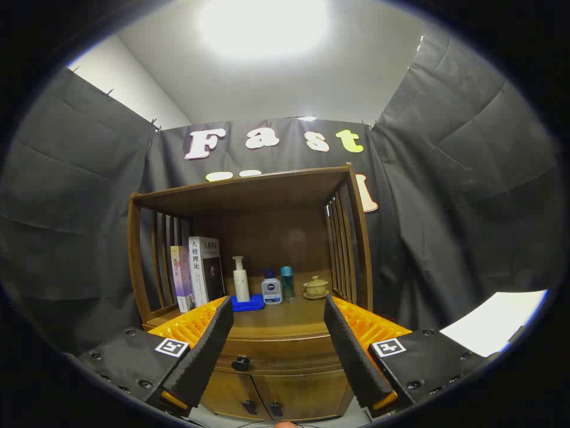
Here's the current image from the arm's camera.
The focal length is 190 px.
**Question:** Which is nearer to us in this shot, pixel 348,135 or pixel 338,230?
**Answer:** pixel 338,230

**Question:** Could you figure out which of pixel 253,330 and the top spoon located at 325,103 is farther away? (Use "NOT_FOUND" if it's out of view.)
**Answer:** NOT_FOUND

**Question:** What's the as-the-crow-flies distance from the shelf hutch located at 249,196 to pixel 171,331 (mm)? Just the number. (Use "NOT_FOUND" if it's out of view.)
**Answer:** 461

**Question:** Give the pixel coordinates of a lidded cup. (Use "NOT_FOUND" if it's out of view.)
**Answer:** 316,288

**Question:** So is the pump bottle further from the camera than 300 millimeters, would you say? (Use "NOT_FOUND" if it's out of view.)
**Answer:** Yes.

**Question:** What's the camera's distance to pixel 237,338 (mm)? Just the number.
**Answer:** 321

